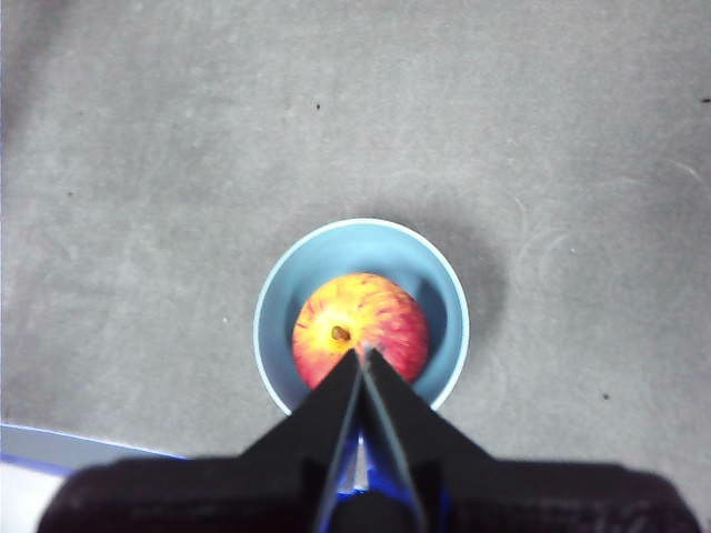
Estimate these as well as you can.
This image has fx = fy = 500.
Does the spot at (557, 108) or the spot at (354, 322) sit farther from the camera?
the spot at (557, 108)
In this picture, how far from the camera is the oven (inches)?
not found
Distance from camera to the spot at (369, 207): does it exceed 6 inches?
yes
